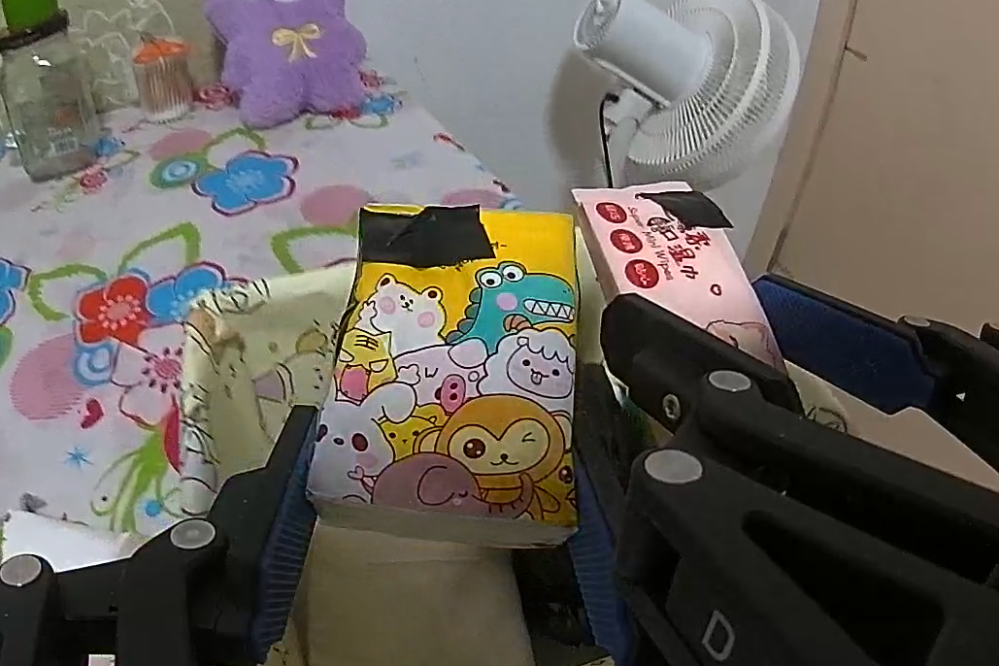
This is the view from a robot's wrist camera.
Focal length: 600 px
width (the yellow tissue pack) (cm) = 5
